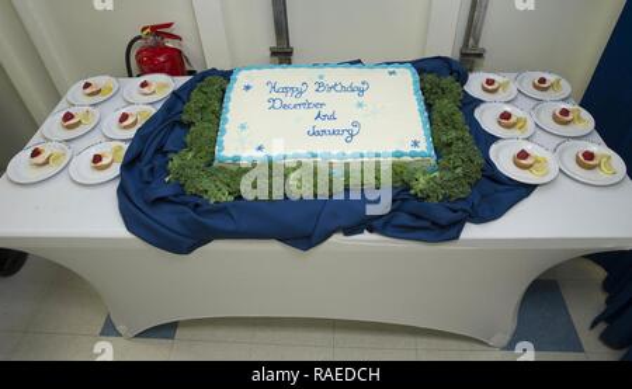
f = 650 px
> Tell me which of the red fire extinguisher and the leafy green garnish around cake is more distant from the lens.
I think the red fire extinguisher.
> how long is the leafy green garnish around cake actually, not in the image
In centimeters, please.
About 81 cm.
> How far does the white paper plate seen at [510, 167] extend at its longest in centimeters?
20 cm, roughly.
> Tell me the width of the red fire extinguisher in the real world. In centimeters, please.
Close to 20 cm.
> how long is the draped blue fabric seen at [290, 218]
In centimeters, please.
Looks like 104 cm.
